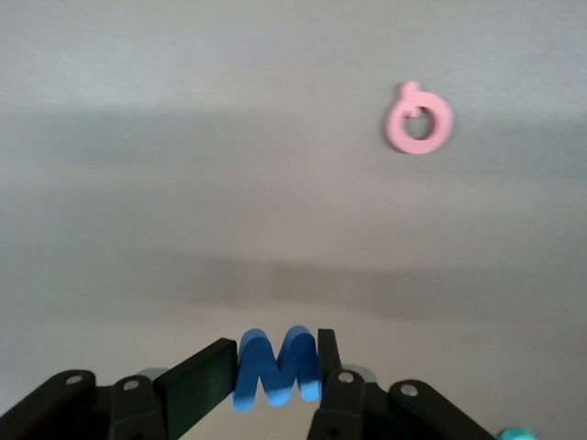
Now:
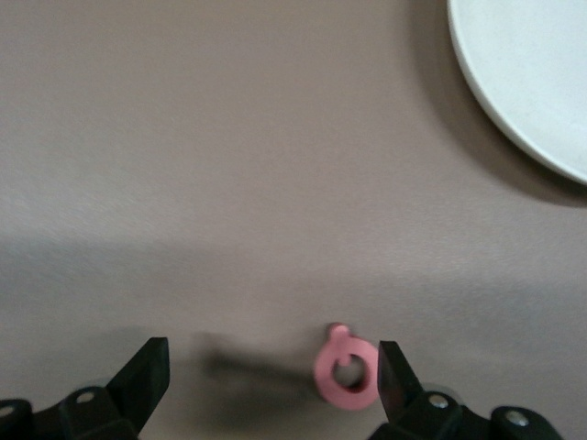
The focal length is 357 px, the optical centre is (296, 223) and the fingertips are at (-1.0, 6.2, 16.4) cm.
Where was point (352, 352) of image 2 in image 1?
[421, 105]
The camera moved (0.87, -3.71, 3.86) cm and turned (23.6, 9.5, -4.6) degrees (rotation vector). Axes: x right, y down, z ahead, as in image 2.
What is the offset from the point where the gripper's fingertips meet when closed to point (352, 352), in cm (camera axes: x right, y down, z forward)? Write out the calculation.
In image 1: (421, 105)
Lens distortion: small
Without the rotation = (421, 105) rotated by (-23.6, -9.5, 4.6) degrees = (356, 265)
Disparity in y = 265 - 352 = -87 px
Pixels from centre = 265 - 223 = 42 px
Depth = (focal length * move down - pixels from centre * move ahead) / disparity = (357 * (-3.71) - 42 * 3.86) / (-87) = (-1324.47 - 162.12) / (-87) = -1486.59 / (-87) = 17.1 cm
Right of the camera = (x - centre x) * depth / focal length = (352 - 296) * 17.1 / 357 = 2.7 cm
Down from the camera = (y - centre y) * depth / focal length = (352 - 223) * 17.1 / 357 = 6.2 cm
Offset = (right, down, depth) - fingertips = (2.7, 6.2, 17.1) - (-1.0, 6.2, 16.4) = (3.7, 0.0, 0.7) cm
If I closed now, would that point be between the fingertips? maybe
